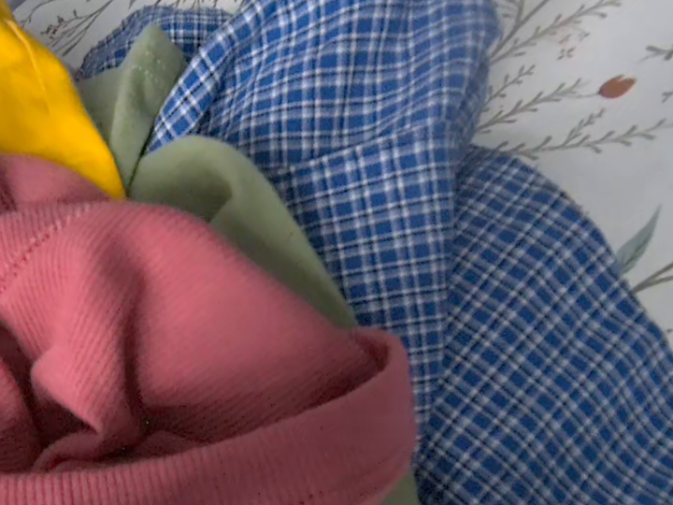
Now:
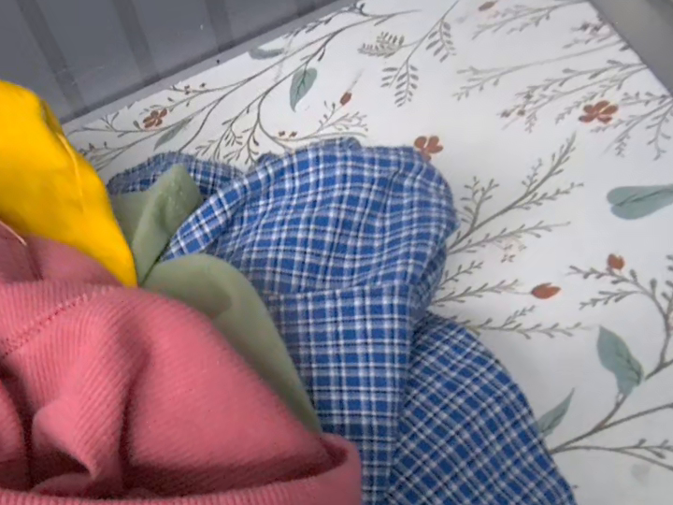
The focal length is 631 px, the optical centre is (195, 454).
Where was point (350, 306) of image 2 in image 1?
[376, 163]
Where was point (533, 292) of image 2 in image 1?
[601, 91]
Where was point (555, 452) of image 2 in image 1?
[641, 289]
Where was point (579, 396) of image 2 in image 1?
[668, 214]
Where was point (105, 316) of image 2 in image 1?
[84, 244]
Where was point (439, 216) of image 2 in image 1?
[476, 22]
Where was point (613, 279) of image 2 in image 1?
out of view
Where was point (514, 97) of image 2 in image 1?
out of view
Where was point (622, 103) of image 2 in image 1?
out of view
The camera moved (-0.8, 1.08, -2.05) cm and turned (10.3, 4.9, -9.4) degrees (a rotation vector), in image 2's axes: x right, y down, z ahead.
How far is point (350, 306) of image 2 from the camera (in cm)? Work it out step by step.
In image 1: (376, 163)
Lens distortion: small, but non-square pixels can throw off triangulation
Depth by eye ≈ 20.0 cm
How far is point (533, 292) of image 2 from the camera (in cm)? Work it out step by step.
In image 1: (601, 91)
Lens distortion: small, but non-square pixels can throw off triangulation
Depth by eye ≈ 25.7 cm
